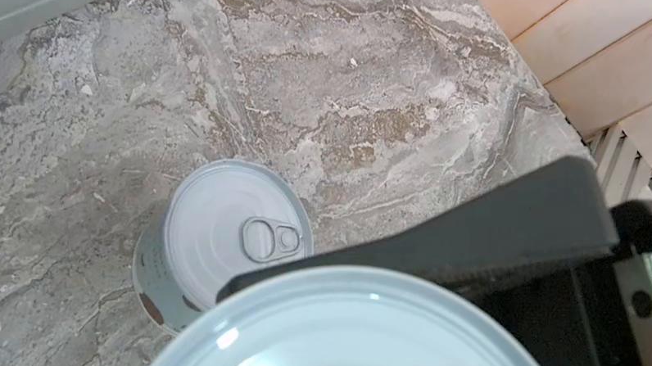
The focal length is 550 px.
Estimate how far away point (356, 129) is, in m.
0.41
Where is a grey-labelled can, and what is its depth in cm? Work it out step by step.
Position in the image: (232, 223)
Endpoints: (133, 281), (291, 190)
Size in pixels = √((291 - 133)² + (281 - 190)²) = 182 px
Physical size ≈ 9.4 cm
Distance from the camera = focal length × physical size / size in pixels = 550 × 9.4 / 182 = 28.4 cm
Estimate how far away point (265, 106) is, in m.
0.37
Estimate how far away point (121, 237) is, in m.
0.29
